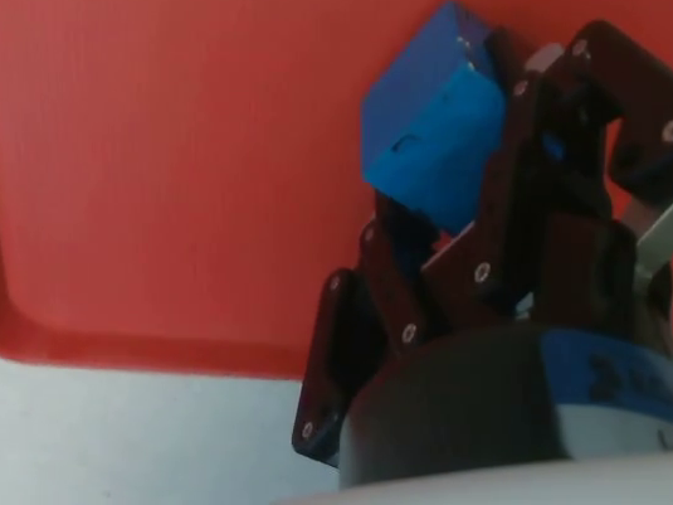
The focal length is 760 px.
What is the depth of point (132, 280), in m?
0.331
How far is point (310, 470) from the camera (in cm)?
41.3
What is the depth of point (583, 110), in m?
0.189
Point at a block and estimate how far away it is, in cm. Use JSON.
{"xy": [432, 134], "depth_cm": 22.7}
